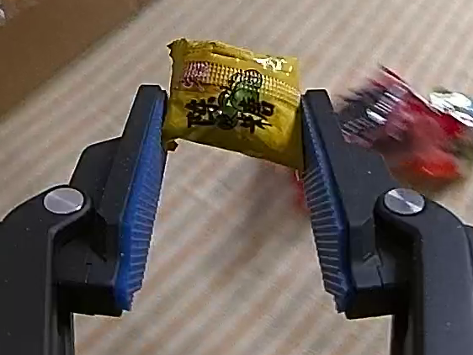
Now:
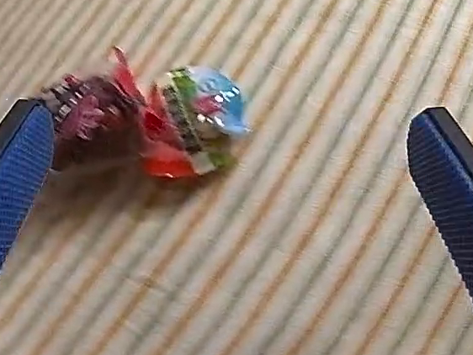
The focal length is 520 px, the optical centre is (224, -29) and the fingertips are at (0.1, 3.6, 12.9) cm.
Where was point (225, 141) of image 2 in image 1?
out of view
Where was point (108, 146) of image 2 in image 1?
[401, 146]
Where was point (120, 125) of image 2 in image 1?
[419, 128]
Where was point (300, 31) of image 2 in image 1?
out of view
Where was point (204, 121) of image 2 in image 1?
[470, 135]
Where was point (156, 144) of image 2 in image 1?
[434, 148]
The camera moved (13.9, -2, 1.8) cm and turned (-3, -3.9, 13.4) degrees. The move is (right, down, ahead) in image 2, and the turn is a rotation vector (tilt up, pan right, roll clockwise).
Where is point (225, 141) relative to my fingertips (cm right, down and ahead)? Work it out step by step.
In image 1: out of view, so can't triangulate
Depth ≈ 17.5 cm
Right of the camera ≈ 0.0 cm
Down from the camera ≈ 6.0 cm
From the fingertips = (right, down, depth) − fingertips = (0.0, 6.0, 17.5) − (0.1, 3.6, 12.9) = (-0.1, 2.4, 4.6) cm
Between the fingers? no
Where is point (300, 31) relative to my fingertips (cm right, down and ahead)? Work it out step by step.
In image 1: out of view, so can't triangulate
Depth ≈ 20.9 cm
Right of the camera = (x − centre x) × depth ÷ focal length = (300 − 224) × 20.9 ÷ 520 = 3.1 cm
Down from the camera = (y − centre y) × depth ÷ focal length = (31 − (-29)) × 20.9 ÷ 520 = 2.4 cm
From the fingertips = (right, down, depth) − fingertips = (3.1, 2.4, 20.9) − (0.1, 3.6, 12.9) = (3.0, -1.2, 8.0) cm
Between the fingers? no
